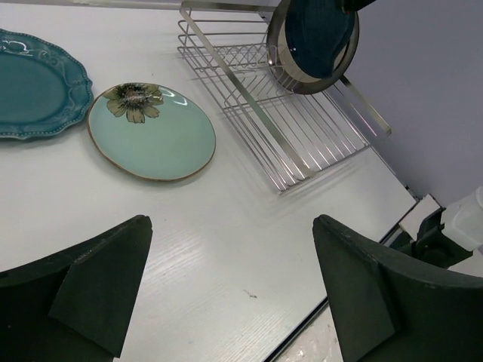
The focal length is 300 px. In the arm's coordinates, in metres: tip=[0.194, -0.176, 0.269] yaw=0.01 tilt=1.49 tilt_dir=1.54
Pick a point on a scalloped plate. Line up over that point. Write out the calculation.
Scalloped plate: at (46, 93)
Spot straight below the gripper: (147, 313)
Error right in the picture: about -0.197 m
Error up in the picture: about 0.285 m
Picture right, in the arm's axes = (cos(yaw), sin(yaw)) = (cos(0.01), sin(0.01)) = (1.000, 0.010)
Picture up, in the arm's axes = (-sin(yaw), cos(yaw)) = (-0.010, 1.000)
Move = error right * picture right + error up * picture up = -0.197 * (1.000, 0.010) + 0.285 * (-0.010, 1.000) = (-0.200, 0.283) m
Goal = tip + move = (0.194, -0.176) + (-0.200, 0.283) = (-0.006, 0.107) m
Length of the move = sqrt((-0.200)^2 + 0.283^2) = 0.347 m
Lined up already (within 0.02 m)? 0.347 >= 0.02, so no
